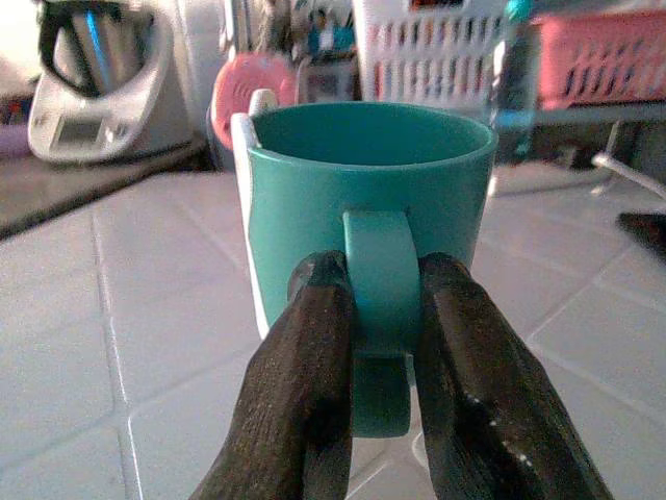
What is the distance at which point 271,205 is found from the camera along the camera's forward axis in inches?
4.37

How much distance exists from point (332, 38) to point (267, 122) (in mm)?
707

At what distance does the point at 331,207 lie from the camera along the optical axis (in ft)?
0.323

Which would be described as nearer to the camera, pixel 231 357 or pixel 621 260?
pixel 231 357

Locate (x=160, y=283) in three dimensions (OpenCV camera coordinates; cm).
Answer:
(-13.4, 3.1, 32.9)

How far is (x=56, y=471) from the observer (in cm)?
17.6

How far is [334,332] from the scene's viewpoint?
67mm

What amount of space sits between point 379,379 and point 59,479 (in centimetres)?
16.1

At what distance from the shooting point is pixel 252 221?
0.125 meters

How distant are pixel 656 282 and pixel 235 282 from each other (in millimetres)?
310

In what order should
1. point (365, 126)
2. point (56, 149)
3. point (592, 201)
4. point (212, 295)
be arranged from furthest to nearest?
point (56, 149) > point (592, 201) > point (212, 295) > point (365, 126)

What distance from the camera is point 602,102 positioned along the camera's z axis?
0.582 metres

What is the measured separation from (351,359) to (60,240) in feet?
1.557

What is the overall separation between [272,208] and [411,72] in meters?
0.553

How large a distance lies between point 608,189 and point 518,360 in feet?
1.751

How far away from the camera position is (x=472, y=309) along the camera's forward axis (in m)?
0.070

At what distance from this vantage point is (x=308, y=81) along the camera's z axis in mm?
641

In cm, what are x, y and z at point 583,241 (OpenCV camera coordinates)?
(22.5, -0.3, 37.1)

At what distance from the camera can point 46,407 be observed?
210 millimetres

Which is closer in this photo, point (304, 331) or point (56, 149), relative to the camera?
point (304, 331)

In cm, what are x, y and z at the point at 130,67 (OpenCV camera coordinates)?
(-39.0, -34.5, 81.4)

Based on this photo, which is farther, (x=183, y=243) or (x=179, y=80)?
(x=179, y=80)

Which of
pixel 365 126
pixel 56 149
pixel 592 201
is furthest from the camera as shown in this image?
pixel 56 149
